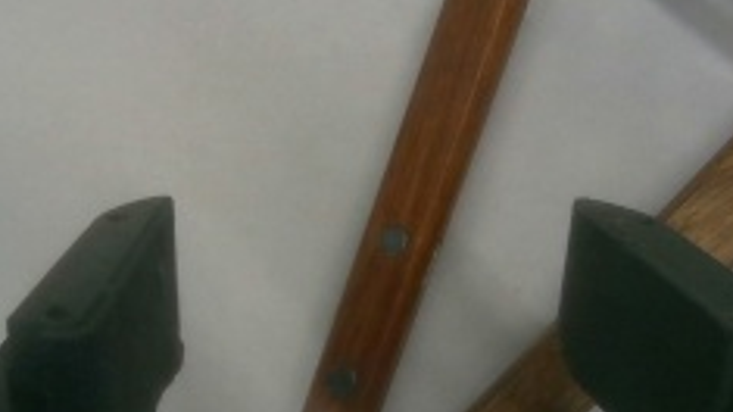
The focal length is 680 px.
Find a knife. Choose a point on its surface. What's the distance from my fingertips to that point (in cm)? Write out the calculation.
Where the fingertips would meet: at (361, 236), depth: about 11.2 cm
Knife: at (485, 1), depth: about 13.6 cm
Ahead = object depth - fingertip depth = 13.6 - 11.2 = 2.4 cm
Right of the fingertips: about 2.7 cm
Down from the fingertips: about -4.6 cm
Straight-line distance = sqrt(ahead^2 + right^2 + down^2) = sqrt(2.4^2 + 2.7^2 + (-4.6)^2) = 5.8 cm
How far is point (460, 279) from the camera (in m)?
0.134
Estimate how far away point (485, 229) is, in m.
0.136
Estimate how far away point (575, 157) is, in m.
0.137
